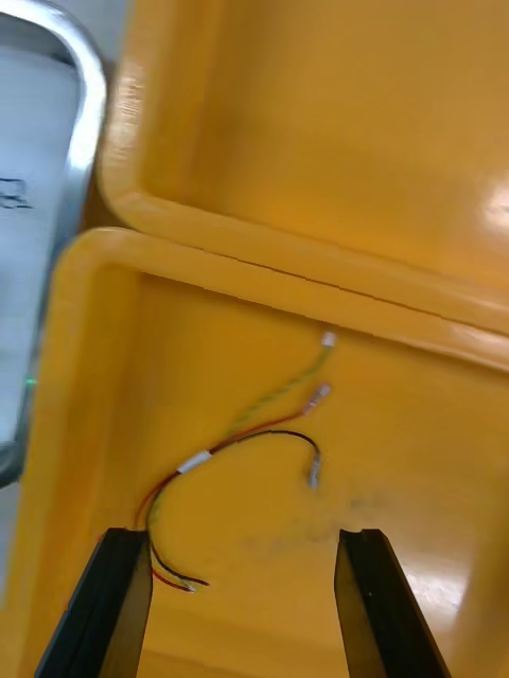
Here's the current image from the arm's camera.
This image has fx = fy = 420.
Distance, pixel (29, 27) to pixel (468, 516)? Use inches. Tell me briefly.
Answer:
approx 14.1 inches
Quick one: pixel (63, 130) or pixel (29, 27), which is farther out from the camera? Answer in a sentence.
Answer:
Pixel (63, 130), it's more distant.
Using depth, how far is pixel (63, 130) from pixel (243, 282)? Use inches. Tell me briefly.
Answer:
approx 5.3 inches
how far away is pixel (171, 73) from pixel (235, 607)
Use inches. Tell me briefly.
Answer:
Somewhere around 12.3 inches.
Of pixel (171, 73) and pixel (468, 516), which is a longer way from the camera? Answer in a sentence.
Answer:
It would be pixel (468, 516).
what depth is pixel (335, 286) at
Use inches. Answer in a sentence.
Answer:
I'd estimate 6.9 inches.
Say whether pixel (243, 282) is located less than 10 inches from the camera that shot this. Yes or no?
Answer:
yes
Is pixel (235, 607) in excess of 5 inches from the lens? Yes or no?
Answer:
yes
